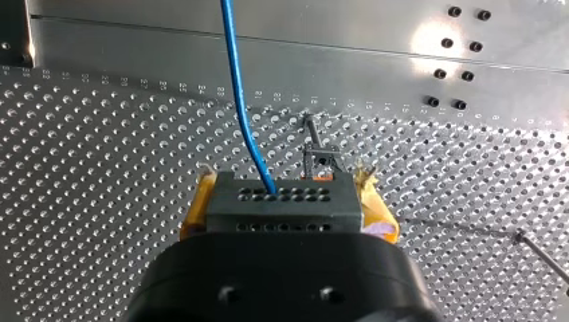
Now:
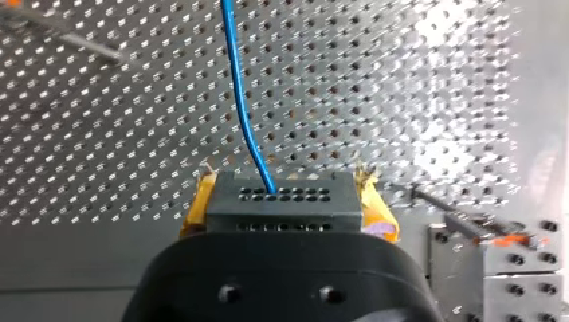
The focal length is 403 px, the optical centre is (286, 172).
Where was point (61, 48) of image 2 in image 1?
out of view
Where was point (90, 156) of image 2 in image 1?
out of view
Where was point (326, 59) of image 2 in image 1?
out of view
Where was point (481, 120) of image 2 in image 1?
out of view
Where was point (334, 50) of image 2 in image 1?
out of view
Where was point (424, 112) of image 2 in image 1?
out of view
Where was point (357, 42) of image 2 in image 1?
out of view
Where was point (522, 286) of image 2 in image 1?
out of view
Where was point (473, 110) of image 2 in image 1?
out of view
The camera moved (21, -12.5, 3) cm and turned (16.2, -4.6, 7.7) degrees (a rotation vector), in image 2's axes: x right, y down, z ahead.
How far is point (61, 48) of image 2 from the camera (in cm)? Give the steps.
Same point in image 1: out of view, so can't triangulate
Estimated depth ≈ 39.6 cm
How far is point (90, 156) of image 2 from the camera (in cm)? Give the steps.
Same point in image 1: out of view, so can't triangulate
Estimated depth ≈ 40.8 cm
